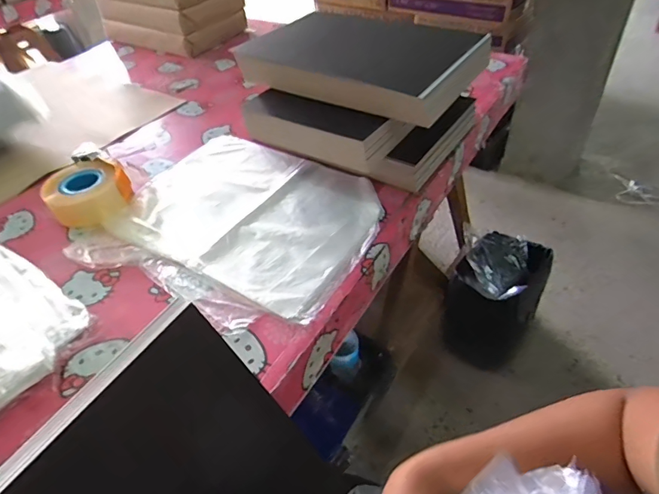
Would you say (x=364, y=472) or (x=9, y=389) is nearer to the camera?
(x=9, y=389)

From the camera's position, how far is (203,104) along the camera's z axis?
1061mm

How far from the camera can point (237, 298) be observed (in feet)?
2.048

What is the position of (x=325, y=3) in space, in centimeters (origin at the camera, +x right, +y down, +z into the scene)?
(-2.0, -112.1, 206.1)

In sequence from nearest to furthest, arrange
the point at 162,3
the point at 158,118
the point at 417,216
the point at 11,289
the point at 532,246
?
1. the point at 11,289
2. the point at 417,216
3. the point at 158,118
4. the point at 162,3
5. the point at 532,246

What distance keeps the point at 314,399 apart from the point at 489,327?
25.70 inches

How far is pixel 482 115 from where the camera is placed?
0.926 metres

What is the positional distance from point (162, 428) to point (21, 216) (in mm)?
593

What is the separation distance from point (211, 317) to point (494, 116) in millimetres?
737

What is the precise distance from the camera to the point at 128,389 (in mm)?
398

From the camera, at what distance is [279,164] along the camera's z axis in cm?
85.1

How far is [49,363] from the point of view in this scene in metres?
0.549

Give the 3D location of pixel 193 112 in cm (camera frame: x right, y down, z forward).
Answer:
(-31.2, -31.0, 103.2)

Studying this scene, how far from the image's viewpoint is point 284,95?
0.801m

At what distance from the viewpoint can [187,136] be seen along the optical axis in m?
0.952

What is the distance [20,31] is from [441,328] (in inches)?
85.12

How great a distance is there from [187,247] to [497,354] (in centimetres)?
112.6

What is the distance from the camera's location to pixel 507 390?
143.4 centimetres

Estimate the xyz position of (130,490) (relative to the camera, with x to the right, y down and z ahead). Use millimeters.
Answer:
(-167, 204, 378)

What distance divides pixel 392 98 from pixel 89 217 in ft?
1.737

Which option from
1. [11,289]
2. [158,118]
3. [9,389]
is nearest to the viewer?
[9,389]

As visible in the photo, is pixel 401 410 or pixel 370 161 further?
pixel 401 410

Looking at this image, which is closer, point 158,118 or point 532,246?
point 158,118
